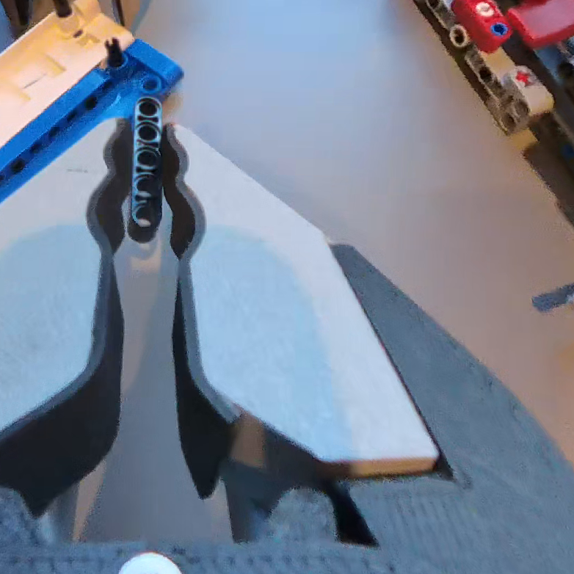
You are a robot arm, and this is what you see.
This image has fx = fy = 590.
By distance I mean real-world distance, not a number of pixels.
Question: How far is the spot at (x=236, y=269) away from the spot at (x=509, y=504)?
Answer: Approx. 4.3 cm.

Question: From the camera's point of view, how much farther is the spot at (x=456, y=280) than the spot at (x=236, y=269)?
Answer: Approx. 10.1 cm.

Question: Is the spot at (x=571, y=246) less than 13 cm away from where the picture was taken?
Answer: No.

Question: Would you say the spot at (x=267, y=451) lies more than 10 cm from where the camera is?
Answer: No.

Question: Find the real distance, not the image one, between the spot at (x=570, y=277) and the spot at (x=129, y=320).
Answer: Approx. 12.9 cm.

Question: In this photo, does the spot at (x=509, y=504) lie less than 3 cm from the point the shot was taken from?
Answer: No.

